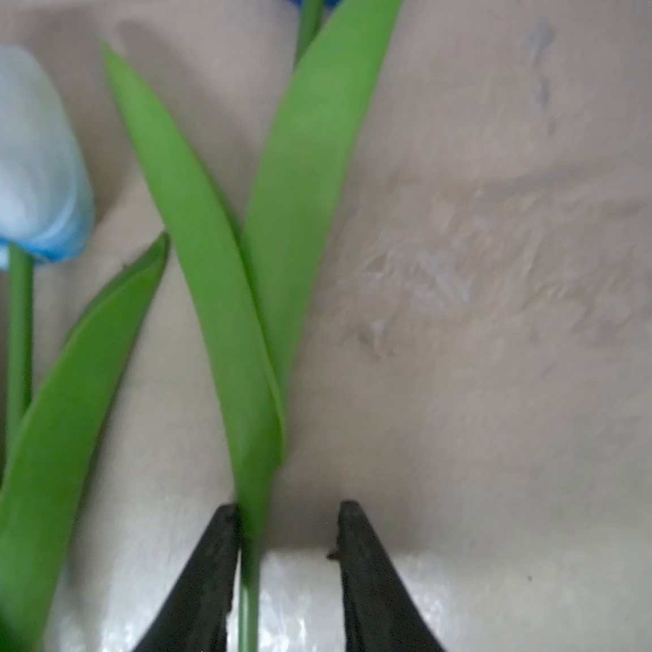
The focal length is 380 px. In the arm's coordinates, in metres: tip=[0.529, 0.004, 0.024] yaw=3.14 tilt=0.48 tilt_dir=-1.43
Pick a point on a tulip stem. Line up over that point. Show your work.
Tulip stem: pixel (248, 589)
Spot straight below the gripper: (285, 521)
Gap right in the picture ~ -0.010 m
Gap up in the picture ~ -0.016 m
Picture right, in the arm's axes = (cos(yaw), sin(yaw)) = (cos(3.14), sin(3.14)) = (-1.000, 0.002)
Picture up, in the arm's axes = (-sin(yaw), cos(yaw)) = (-0.002, -1.000)
Move = gap right * picture right + gap up * picture up = -0.010 * (-1.000, 0.002) + (-0.016) * (-0.002, -1.000) = (0.010, 0.016) m
Goal = tip + move = (0.529, 0.004) + (0.010, 0.016) = (0.539, 0.020) m
Length of the move = sqrt(0.010**2 + 0.016**2) = 0.019 m
Lined up to begin with (within 0.02 m)? 0.019 < 0.02, so yes
